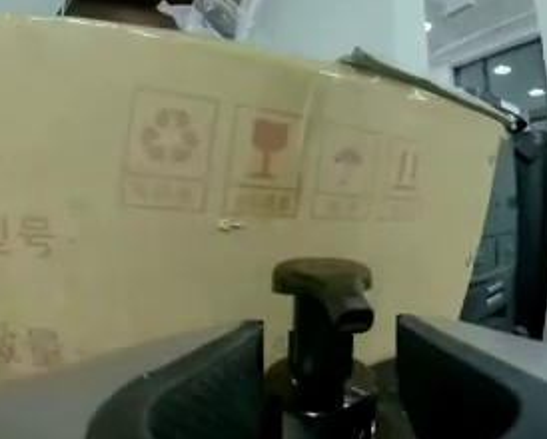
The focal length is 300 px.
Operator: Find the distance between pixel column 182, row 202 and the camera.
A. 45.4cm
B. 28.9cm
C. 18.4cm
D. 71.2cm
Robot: C
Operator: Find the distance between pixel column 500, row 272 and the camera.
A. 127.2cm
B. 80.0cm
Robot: B
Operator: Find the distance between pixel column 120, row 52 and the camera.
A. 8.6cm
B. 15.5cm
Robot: B
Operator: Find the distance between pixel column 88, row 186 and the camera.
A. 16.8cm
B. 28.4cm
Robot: A
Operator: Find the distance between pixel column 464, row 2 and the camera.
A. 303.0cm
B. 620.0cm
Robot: A
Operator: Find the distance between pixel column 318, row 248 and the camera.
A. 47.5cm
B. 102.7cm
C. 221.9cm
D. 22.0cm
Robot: D
